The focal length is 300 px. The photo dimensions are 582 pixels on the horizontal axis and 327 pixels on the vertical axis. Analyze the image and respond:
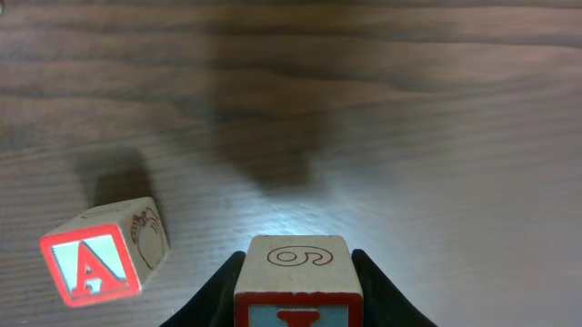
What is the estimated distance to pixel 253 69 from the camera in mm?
123

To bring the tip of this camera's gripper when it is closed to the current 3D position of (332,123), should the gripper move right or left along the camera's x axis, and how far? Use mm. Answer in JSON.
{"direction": "right", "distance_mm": 18}

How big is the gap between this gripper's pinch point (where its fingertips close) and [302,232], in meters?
0.04

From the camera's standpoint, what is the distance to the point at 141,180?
5.13 inches

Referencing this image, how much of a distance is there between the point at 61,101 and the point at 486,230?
0.661ft

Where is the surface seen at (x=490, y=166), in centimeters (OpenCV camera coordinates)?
(9.2, 0.1, 13.7)

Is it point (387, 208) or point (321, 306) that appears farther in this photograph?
point (387, 208)

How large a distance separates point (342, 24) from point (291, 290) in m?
0.10

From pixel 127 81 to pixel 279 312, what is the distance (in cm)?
10.9

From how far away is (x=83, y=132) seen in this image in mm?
125

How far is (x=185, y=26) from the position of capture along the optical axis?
0.12m

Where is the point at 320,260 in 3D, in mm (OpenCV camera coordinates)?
(7, 27, 81)

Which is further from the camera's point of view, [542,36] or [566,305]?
[566,305]

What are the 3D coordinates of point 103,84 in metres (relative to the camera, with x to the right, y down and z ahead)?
(-0.079, -0.033, 0.121)

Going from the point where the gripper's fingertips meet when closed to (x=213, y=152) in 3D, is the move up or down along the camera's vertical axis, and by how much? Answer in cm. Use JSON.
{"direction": "up", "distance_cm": 3.9}

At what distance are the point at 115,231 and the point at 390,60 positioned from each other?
0.13 m

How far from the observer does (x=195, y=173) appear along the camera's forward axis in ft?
0.43

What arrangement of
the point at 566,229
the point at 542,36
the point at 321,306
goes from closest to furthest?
1. the point at 321,306
2. the point at 542,36
3. the point at 566,229

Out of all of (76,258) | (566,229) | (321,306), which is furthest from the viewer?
(566,229)

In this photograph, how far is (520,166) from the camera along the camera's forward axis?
0.14 metres

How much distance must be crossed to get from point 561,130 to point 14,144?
9.55 inches

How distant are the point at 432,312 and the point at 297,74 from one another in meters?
0.14

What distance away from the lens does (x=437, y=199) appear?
0.455 ft

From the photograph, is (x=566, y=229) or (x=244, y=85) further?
(x=566, y=229)

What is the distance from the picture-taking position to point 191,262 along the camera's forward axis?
14.0 centimetres

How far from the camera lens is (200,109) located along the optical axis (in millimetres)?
125

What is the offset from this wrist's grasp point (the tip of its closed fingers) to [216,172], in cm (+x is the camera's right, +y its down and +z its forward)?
(-3.3, -3.0, 3.6)
